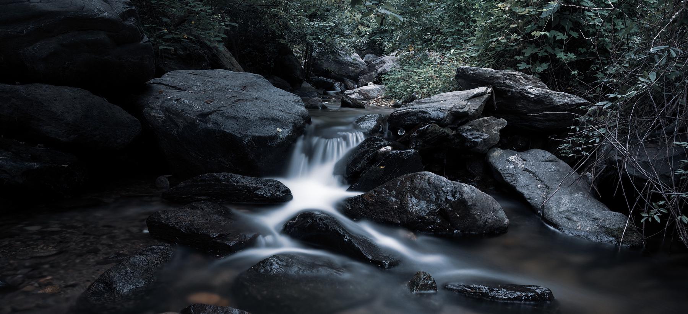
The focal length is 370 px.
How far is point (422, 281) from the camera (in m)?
3.277
